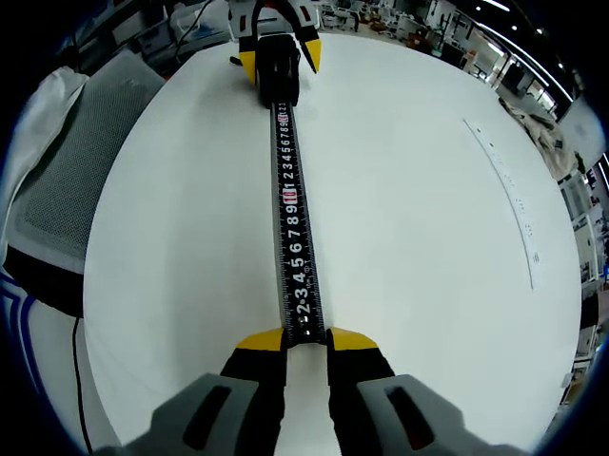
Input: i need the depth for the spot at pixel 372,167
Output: about 175 mm
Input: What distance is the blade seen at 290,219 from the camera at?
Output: about 142 mm
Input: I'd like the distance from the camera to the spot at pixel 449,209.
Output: about 164 mm
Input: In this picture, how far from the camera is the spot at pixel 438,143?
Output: about 196 mm
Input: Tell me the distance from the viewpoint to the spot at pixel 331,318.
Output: about 130 mm
